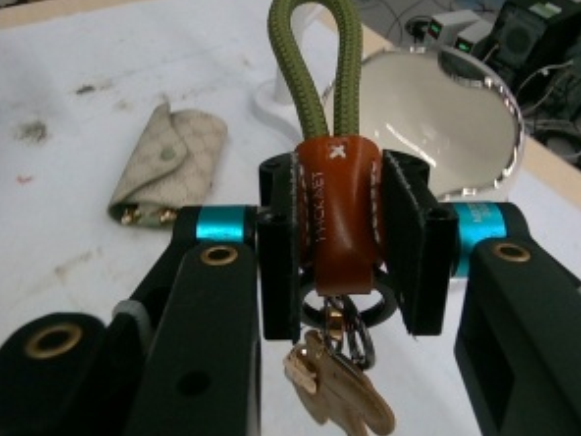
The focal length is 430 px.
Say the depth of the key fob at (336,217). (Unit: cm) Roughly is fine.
10 cm.
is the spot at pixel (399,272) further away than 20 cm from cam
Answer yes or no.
No.
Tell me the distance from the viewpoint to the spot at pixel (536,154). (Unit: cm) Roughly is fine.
42 cm.
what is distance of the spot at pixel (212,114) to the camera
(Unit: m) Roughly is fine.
0.35 m.
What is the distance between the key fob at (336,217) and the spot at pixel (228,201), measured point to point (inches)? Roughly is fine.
9 in.
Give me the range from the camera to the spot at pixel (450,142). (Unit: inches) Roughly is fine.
12 in.
